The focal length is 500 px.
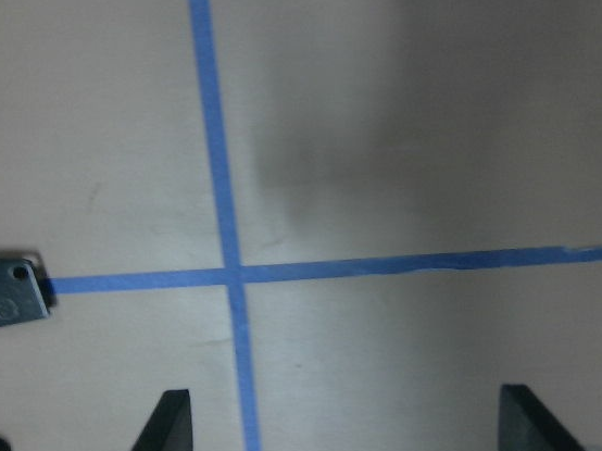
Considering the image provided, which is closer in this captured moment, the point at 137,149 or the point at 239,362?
the point at 137,149

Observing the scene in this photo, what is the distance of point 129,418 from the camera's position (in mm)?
309

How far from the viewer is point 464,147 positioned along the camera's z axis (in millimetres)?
254

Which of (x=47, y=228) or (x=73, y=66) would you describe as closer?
(x=73, y=66)

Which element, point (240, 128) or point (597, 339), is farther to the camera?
point (597, 339)

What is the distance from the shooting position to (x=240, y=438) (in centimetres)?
30.9

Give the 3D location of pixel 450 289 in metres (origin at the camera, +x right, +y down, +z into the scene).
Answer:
(0.082, 0.035, 0.276)

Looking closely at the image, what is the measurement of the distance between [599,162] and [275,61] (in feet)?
0.559

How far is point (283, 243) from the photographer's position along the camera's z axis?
0.273 meters

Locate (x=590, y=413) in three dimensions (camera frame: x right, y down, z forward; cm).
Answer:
(16.8, 10.9, 29.3)

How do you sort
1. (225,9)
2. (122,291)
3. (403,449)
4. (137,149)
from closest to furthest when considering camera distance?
(225,9), (137,149), (122,291), (403,449)

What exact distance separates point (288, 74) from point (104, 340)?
0.184 m

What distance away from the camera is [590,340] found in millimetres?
280

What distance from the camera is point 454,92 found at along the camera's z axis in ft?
0.809

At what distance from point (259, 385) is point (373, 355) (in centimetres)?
6.9

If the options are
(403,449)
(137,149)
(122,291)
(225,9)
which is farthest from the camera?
(403,449)

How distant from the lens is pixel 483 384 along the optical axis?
11.46 inches

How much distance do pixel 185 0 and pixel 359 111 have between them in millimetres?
100

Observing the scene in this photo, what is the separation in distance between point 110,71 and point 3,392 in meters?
0.207

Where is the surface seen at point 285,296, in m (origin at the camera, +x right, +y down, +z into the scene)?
(-0.009, 0.039, 0.282)

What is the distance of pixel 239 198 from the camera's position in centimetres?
26.7

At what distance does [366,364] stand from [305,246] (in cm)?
7.9

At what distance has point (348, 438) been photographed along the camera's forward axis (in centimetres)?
30.6
